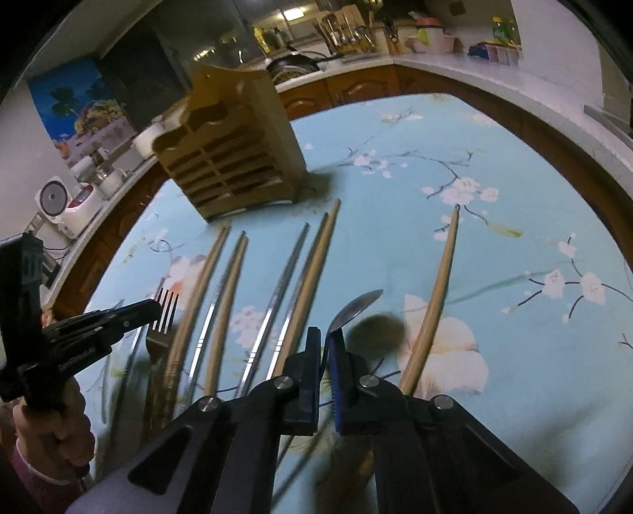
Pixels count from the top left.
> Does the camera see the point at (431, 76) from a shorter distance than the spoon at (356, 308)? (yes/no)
no
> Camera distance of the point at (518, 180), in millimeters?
about 165 mm
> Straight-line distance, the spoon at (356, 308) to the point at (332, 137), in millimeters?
about 316 mm
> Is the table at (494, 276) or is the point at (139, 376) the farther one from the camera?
the point at (139, 376)
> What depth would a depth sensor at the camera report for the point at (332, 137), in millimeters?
about 337 mm
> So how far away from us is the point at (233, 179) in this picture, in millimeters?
about 238 mm
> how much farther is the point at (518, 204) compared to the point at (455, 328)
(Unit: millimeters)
about 31 mm
